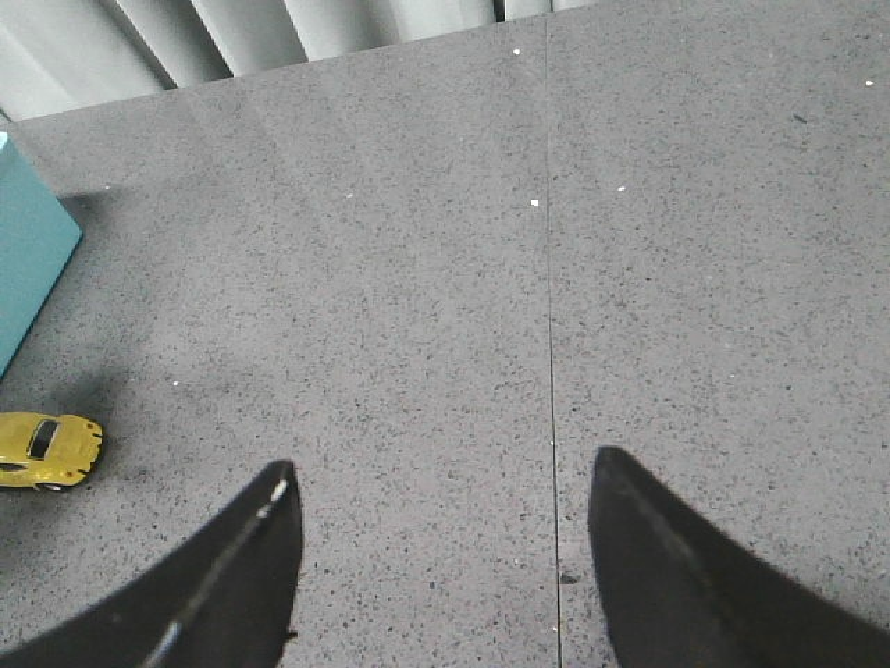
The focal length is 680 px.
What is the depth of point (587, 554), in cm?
33.1
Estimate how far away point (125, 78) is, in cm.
70.9
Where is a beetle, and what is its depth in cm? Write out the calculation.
Location: (49, 451)
Opposite edges: (52, 415), (52, 489)
Apparent size = 489 - 415 = 74 px
Actual size ≈ 4.6 cm
Distance = focal length · actual size / apparent size = 680 · 4.6 / 74 = 42.3 cm
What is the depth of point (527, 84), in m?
0.558
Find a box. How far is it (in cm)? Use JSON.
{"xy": [29, 251], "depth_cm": 53.7}
